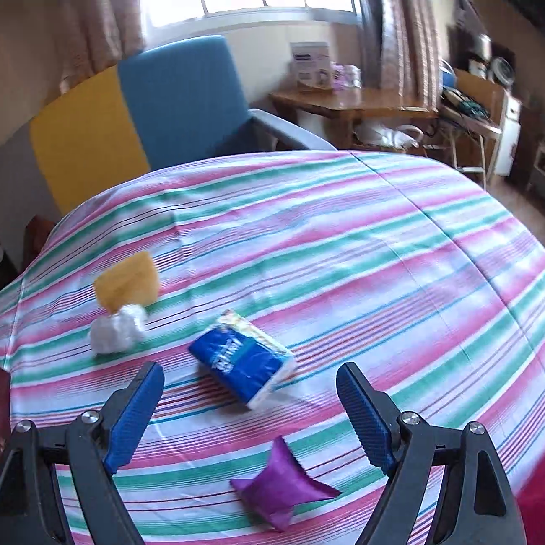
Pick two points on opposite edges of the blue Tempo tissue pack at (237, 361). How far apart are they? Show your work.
Physical size: about 5.1 cm
Edge pixels: (219, 380), (265, 333)
Size in the image = sqrt((265 - 219)^2 + (380 - 333)^2) = 66 px
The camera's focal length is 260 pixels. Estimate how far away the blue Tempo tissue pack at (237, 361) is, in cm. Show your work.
Distance from the camera = focal length * physical size / size in the image = 260 * 5.1 / 66 = 20.1 cm
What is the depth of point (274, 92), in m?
0.886
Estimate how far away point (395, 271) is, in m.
0.243
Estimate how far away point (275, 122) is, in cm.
62.9
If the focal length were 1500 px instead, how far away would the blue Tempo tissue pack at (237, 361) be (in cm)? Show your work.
Distance from the camera = focal length * physical size / size in the image = 1500 * 5.1 / 66 = 115.9 cm
